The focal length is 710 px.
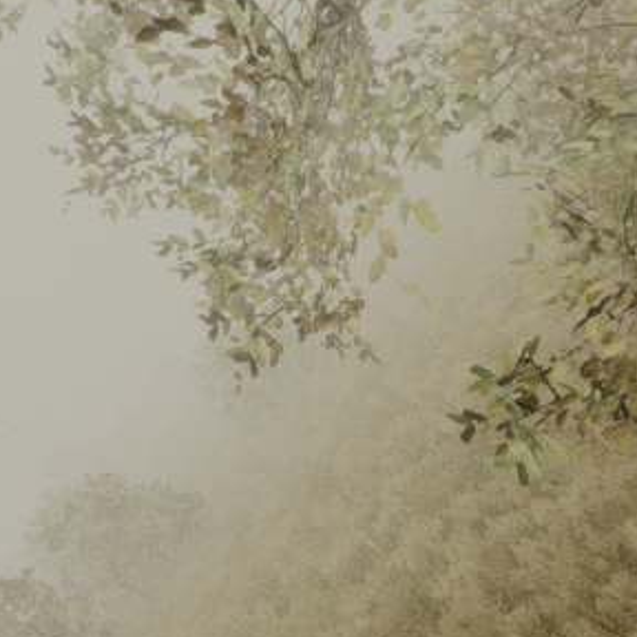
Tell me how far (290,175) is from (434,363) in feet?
27.9

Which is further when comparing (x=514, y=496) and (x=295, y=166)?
(x=514, y=496)

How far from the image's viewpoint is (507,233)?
14.5 meters

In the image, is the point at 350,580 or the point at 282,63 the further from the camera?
the point at 350,580

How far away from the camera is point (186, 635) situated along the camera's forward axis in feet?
32.9

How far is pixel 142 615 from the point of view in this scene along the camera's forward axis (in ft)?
39.2

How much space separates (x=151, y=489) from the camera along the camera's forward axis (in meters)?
14.7

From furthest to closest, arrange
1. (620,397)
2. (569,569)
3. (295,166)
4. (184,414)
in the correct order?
1. (184,414)
2. (569,569)
3. (620,397)
4. (295,166)

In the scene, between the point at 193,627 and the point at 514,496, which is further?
the point at 193,627

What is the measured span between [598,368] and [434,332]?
915cm

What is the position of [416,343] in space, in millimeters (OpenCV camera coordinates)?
(1635, 533, 13104)

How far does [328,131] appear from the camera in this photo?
3.42 m

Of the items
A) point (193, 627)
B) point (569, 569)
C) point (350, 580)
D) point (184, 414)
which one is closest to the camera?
point (569, 569)

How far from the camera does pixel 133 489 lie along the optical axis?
46.6ft

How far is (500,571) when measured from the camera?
6204 mm

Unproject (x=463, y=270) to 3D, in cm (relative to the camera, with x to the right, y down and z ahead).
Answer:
(272, -83, 1501)

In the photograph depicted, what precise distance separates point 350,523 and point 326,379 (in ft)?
20.9

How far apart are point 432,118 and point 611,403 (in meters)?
1.70

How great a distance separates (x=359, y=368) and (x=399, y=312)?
1.56 metres

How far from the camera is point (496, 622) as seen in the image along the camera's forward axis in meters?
5.53

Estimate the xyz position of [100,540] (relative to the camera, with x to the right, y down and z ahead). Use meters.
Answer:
(-4.53, 4.64, 13.73)

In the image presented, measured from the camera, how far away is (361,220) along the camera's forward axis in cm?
323
